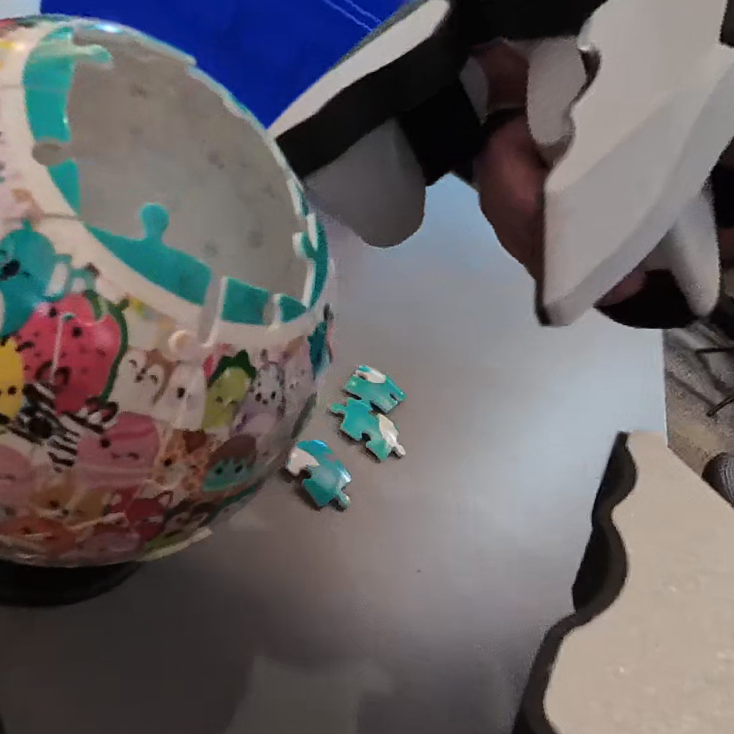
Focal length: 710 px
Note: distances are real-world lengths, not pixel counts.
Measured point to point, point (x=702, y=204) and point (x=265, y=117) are 38.7 cm apart.
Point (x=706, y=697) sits 7.3 cm from the camera.
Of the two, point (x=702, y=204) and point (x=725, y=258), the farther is point (x=725, y=258).
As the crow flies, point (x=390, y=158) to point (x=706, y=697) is 19.8 cm.
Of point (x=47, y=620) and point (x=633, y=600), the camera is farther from point (x=47, y=620).
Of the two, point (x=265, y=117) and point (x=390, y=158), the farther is point (x=265, y=117).
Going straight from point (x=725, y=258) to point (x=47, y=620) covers 24.0 cm.
